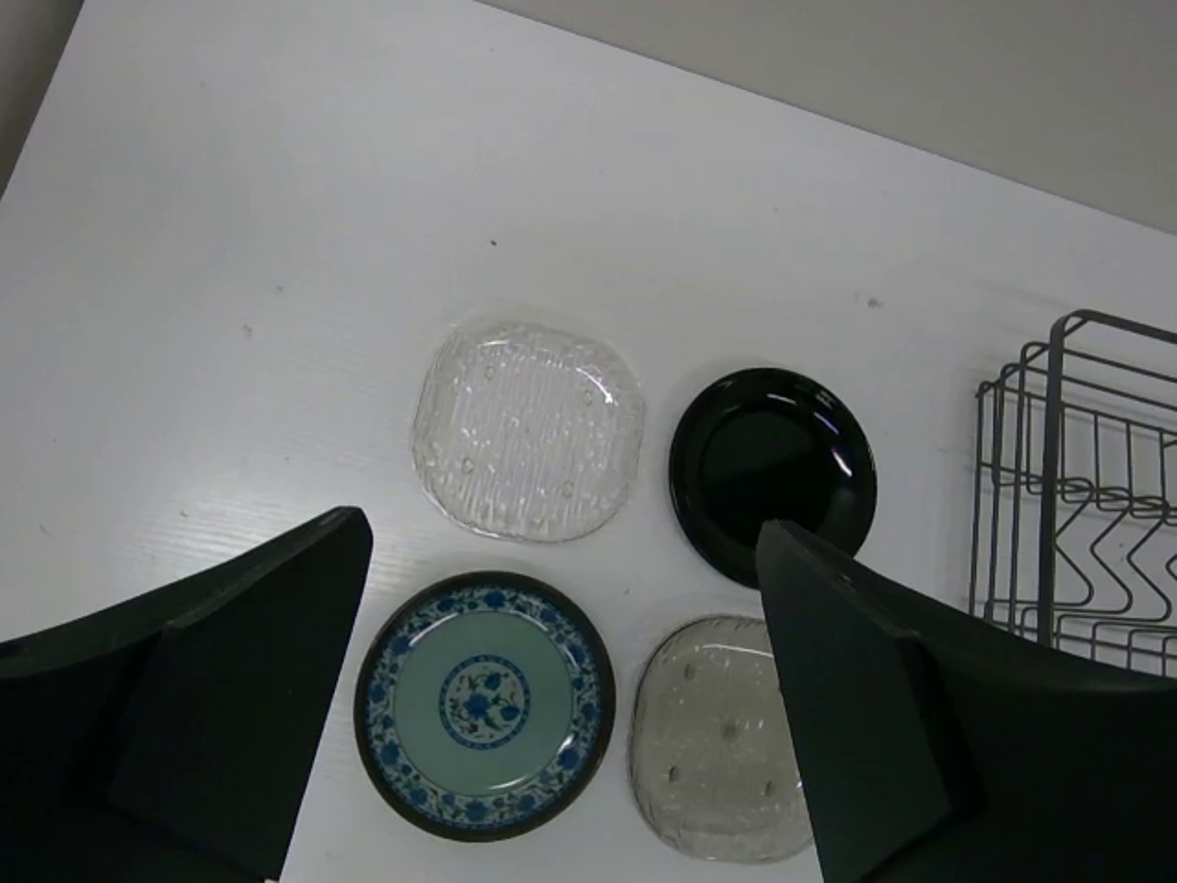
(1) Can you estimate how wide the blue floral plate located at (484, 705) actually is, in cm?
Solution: 14.9
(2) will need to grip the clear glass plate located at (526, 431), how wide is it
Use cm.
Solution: 14.4
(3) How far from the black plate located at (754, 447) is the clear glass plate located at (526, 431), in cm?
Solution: 15.6
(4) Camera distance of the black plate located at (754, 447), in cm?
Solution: 49.3
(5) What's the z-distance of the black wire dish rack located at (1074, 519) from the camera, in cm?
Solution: 54.3
